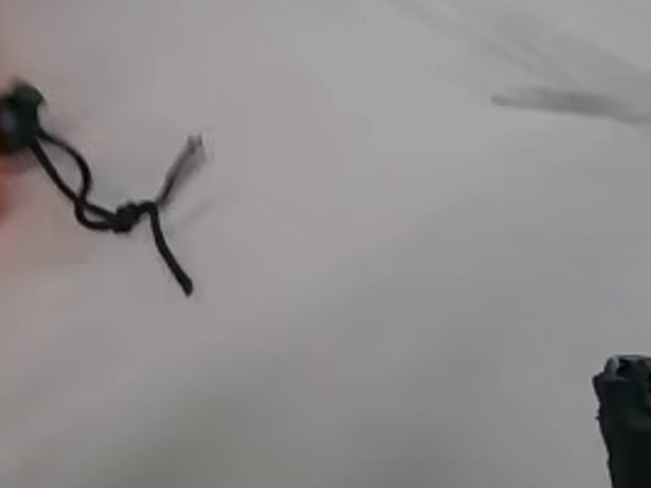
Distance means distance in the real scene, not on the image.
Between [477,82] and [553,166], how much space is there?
0.041 metres

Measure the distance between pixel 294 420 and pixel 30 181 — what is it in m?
0.098

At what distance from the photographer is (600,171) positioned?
30.2 centimetres

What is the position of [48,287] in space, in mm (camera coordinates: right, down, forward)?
(-68, 10, 230)

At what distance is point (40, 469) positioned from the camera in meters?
0.195

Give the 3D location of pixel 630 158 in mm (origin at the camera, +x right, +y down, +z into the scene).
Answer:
(89, -25, 310)

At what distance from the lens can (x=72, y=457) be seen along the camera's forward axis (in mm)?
198

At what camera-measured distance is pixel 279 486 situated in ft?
0.664

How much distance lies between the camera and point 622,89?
33.5cm

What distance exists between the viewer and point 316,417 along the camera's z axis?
0.217 meters

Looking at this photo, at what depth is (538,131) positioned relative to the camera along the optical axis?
0.311m

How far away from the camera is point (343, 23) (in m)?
0.331

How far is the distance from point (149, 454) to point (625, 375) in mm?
125

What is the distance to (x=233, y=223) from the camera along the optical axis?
257mm

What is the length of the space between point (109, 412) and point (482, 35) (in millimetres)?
196

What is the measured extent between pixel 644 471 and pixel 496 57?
25.5 centimetres

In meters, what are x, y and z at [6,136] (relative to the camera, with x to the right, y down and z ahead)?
(-0.083, -0.028, 0.245)

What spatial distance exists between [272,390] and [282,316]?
0.076 feet
